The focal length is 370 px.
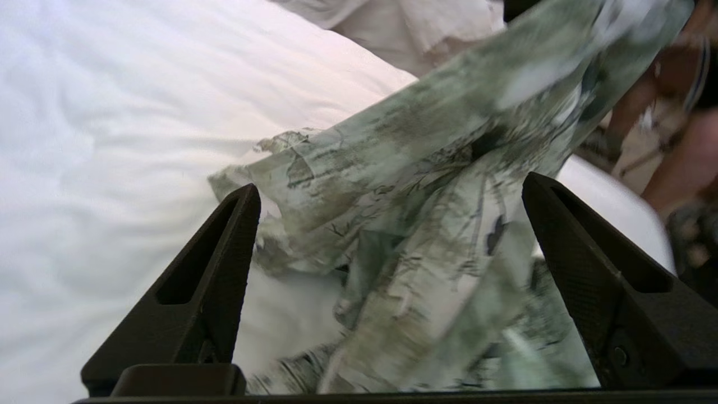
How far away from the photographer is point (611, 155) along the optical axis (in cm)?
176.9

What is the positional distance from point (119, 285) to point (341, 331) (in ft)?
0.60

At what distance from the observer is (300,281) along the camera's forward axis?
33.1 cm

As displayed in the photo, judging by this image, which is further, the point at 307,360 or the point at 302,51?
the point at 302,51

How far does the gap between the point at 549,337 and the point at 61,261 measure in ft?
1.37

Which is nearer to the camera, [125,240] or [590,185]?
[125,240]

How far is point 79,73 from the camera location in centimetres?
39.3

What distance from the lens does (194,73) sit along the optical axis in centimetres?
44.3

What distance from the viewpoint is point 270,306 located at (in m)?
0.31

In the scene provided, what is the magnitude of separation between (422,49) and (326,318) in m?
0.85

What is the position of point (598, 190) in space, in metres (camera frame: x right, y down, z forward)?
(0.345, -0.024, 0.518)

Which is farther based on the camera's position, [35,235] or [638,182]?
[638,182]

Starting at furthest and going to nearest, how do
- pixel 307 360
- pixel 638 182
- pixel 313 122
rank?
pixel 638 182 → pixel 313 122 → pixel 307 360

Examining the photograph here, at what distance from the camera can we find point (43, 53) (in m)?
0.39

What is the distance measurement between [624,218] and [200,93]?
1.900 feet

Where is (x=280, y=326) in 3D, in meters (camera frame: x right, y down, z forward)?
(-0.064, 0.098, 0.300)

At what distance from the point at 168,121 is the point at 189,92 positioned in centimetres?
5.4

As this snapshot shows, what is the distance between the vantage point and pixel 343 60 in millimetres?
543

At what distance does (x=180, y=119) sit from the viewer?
15.69 inches

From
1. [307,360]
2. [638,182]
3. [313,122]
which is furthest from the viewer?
[638,182]

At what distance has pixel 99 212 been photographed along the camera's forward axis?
0.31m

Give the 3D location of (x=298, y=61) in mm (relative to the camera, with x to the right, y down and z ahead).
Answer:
(-85, -206, 513)

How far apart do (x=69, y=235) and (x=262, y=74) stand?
29.2 cm
